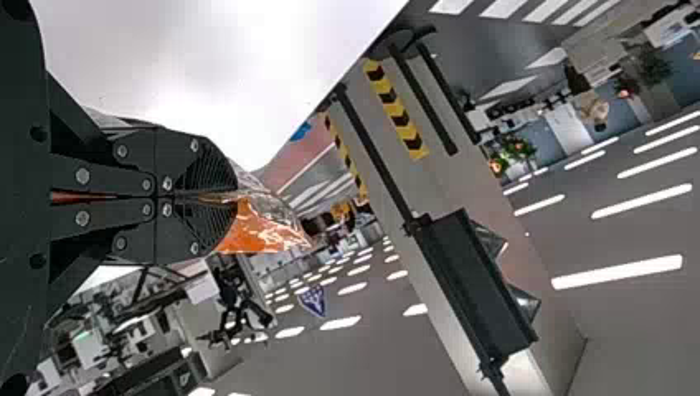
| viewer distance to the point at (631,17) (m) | 5.51 |
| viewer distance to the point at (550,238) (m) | 5.66 |
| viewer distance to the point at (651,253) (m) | 3.68 |
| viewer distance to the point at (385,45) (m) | 2.39 |
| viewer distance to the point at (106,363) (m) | 8.05 |
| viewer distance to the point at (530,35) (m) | 4.11 |
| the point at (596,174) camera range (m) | 8.39 |
